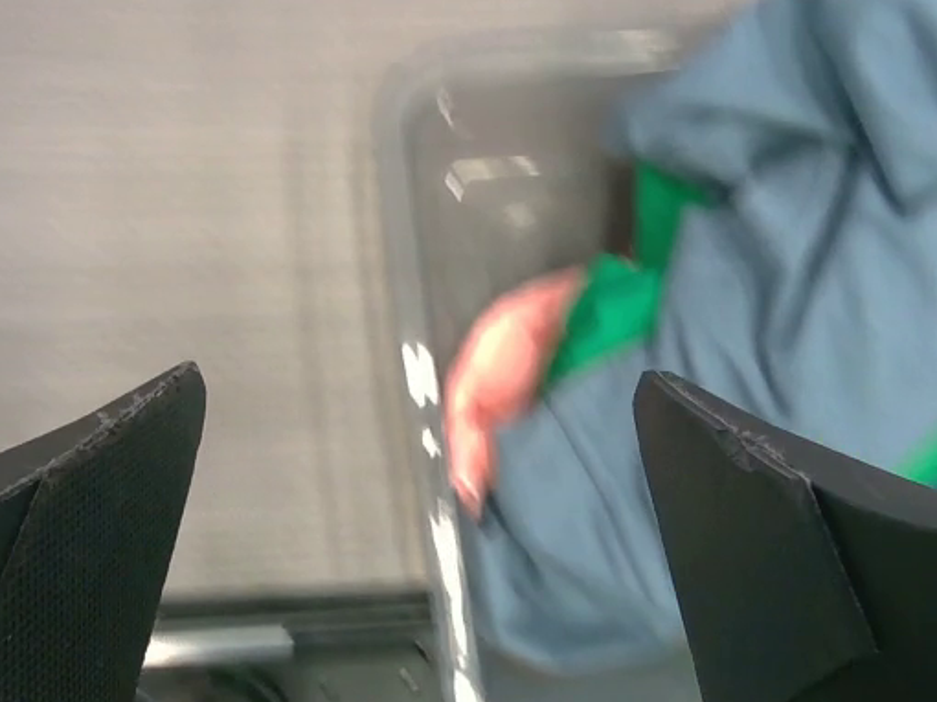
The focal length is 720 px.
Tool tip moves 22 centimetres along its heading. Still short of the cloth at pixel (847, 289) afterwards?
A: No
B: Yes

A

Sideways move to line up with the cloth at pixel (847, 289), please.
A: 16 centimetres to the left
B: 16 centimetres to the right

B

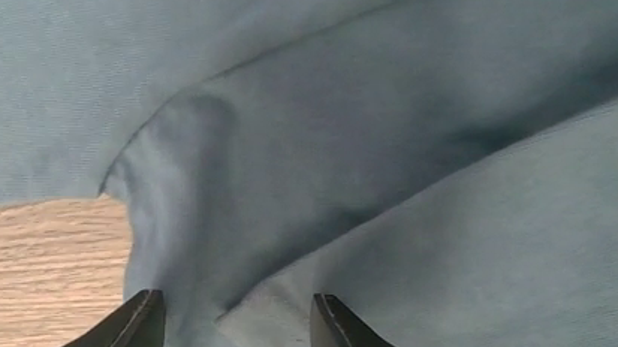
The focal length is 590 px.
Tool tip moves 1 centimetre along its heading. Still short of the cloth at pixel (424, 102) afterwards?
A: Yes
B: No

A

Sideways move to line up with the cloth, please.
A: 4 centimetres to the left
B: 4 centimetres to the right

B

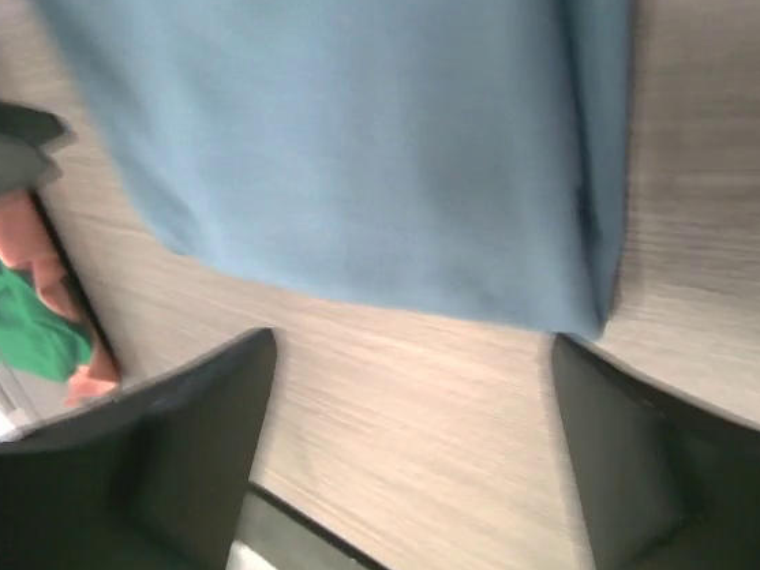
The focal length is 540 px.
Tool tip moves 6 centimetres along its heading. Still short of the cloth at pixel (385, 127) afterwards?
A: No
B: Yes

B

Sideways move to line up with the cloth at pixel (385, 127), please. (Unit: cm) Roughly is fine.

1 centimetre to the left

